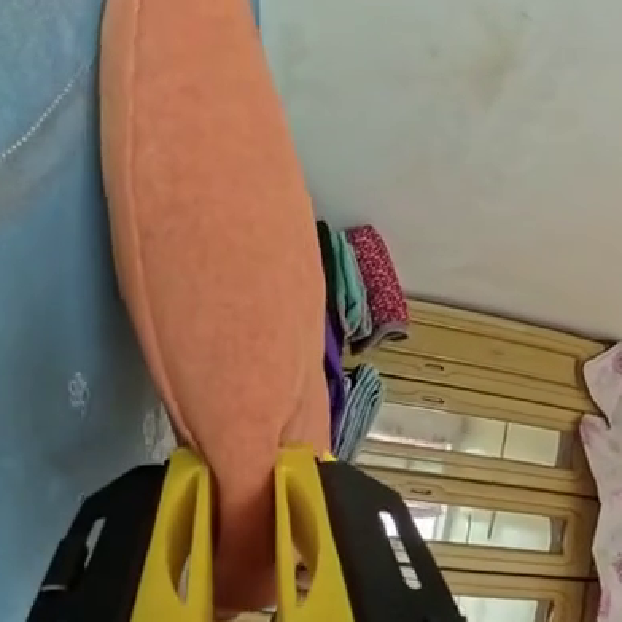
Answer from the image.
<question>In this photo, does the spot at <458, 392> lie less than 4.1 m from the point the shot was taken from? True or false?</question>
<answer>true</answer>
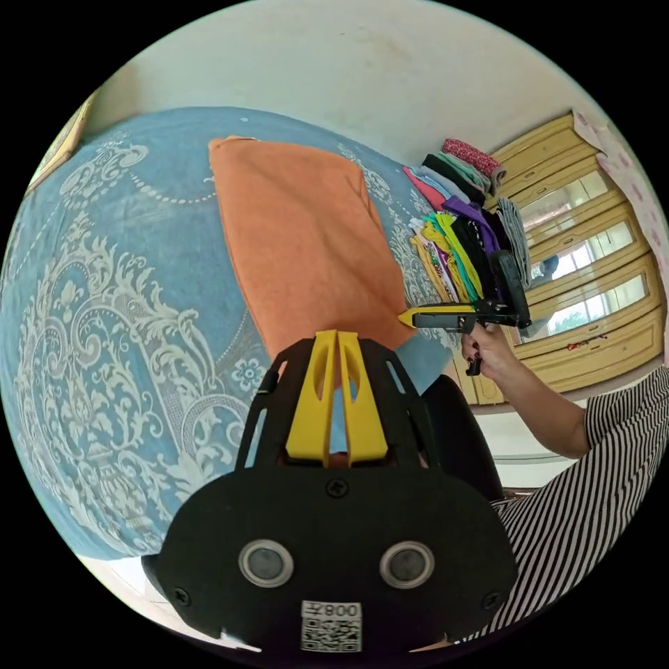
<question>In this photo, does the spot at <481, 467> lie less than 0.16 m from the point the shot was taken from? True or false?</question>
<answer>false</answer>
